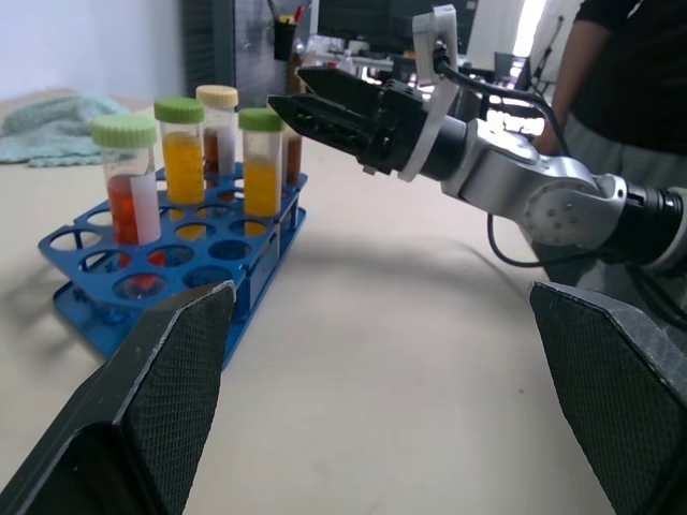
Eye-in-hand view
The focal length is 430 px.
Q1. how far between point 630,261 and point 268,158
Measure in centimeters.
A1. About 27.0 centimeters, straight-line.

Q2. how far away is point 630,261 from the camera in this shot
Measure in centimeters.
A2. The depth is 30.2 centimeters.

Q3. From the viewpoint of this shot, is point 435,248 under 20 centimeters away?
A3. no

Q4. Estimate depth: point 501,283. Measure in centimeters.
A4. Roughly 36.5 centimeters from the viewpoint.

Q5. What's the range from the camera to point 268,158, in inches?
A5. I'd say 11.9 inches.

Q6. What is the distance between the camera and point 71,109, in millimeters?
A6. It's 542 millimeters away.

